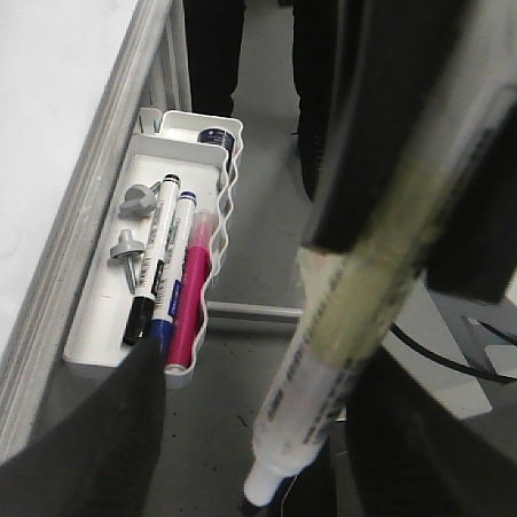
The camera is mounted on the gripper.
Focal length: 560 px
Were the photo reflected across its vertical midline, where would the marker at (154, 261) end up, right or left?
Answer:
Right
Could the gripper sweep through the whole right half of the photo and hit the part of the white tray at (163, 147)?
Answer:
No
